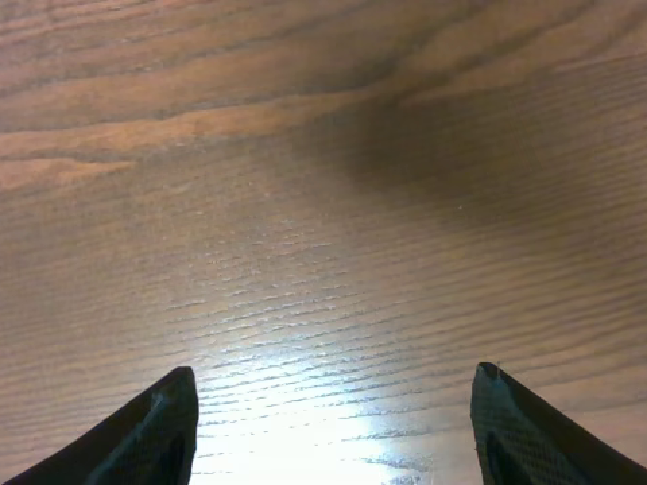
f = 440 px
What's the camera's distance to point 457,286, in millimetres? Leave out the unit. 211
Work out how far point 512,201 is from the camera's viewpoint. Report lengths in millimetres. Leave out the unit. 210
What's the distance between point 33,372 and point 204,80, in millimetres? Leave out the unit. 173
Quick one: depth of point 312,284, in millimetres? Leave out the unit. 216
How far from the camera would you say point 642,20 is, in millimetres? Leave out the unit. 207
